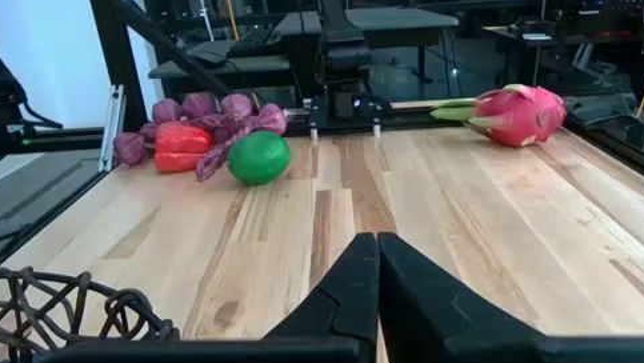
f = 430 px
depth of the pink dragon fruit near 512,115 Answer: Roughly 59.6 centimeters.
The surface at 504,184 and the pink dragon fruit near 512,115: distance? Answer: It's about 13.0 centimeters.
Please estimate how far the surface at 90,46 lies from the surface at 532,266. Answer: ~341.3 centimeters
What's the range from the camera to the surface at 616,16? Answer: About 213.4 centimeters from the camera.
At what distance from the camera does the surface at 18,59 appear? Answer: The camera is 282.8 centimeters from the surface at 18,59.
